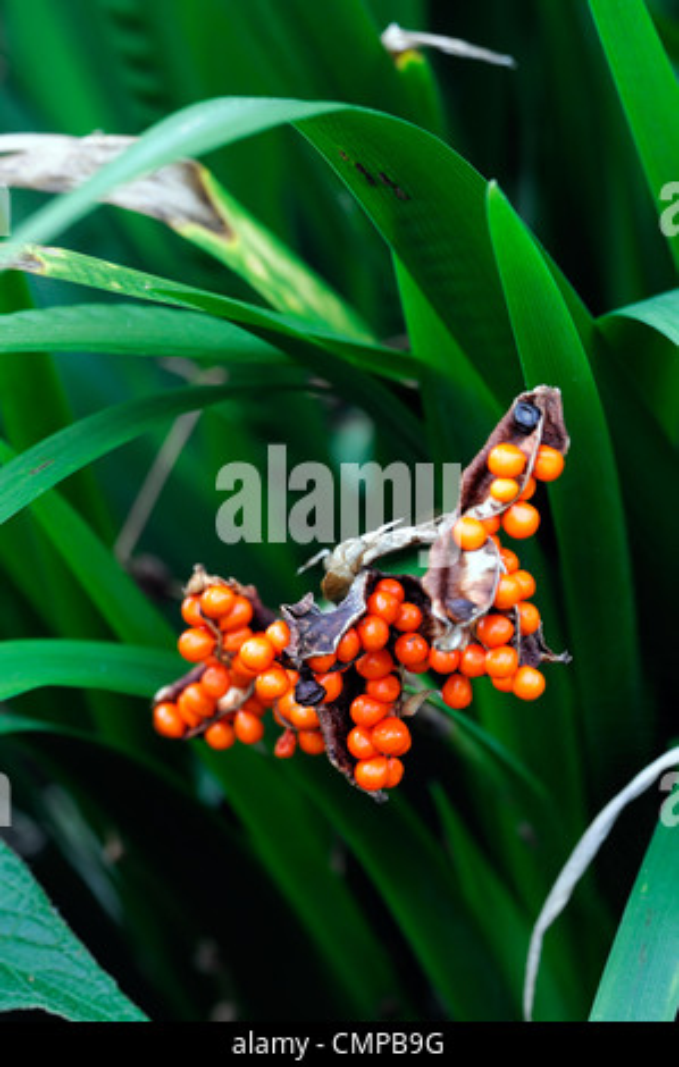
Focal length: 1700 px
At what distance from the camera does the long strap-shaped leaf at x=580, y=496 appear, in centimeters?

37.7 centimeters

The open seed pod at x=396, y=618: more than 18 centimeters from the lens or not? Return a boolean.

True

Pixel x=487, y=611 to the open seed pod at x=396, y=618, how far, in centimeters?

1.8 centimeters

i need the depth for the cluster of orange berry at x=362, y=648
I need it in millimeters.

329 millimeters

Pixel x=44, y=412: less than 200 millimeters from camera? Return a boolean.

False

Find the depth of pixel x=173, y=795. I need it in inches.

18.2 inches

